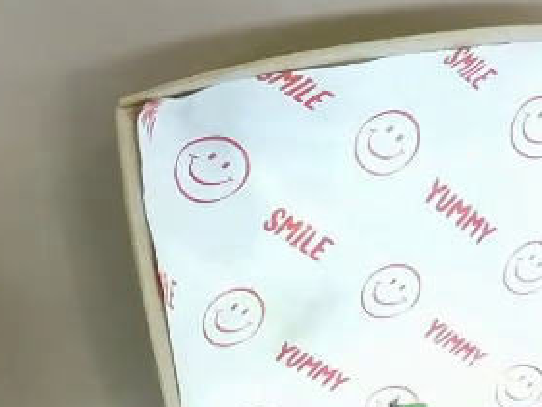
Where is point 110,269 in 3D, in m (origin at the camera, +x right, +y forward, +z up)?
(-0.042, 0.182, -0.017)

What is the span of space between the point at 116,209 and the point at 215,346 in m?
0.05

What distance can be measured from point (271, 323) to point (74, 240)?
2.35 inches

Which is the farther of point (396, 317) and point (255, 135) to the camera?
point (396, 317)

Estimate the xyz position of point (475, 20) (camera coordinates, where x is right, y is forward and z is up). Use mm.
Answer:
(55, 176, 48)

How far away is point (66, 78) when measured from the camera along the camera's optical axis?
16.1 centimetres

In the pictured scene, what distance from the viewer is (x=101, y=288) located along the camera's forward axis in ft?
0.60

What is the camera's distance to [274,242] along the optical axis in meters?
0.18

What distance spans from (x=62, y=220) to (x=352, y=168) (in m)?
0.08

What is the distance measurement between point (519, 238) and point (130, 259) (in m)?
0.11

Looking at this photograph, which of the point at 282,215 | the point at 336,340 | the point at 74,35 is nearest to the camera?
the point at 74,35

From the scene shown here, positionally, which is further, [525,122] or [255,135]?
[525,122]

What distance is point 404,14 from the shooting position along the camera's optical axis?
171 mm

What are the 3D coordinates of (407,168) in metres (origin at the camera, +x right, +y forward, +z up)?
(0.037, 0.185, 0.009)

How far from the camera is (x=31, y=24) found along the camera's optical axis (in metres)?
0.15

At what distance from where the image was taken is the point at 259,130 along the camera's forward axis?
0.17 m

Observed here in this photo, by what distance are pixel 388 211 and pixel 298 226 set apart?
0.084ft

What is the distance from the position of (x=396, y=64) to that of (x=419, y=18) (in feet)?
0.06

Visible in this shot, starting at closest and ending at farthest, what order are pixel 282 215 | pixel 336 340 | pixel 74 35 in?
pixel 74 35, pixel 282 215, pixel 336 340

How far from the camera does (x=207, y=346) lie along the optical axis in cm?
18.8

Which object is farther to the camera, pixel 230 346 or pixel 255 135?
pixel 230 346

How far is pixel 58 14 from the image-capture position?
154 millimetres

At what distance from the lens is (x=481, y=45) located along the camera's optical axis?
0.16 meters
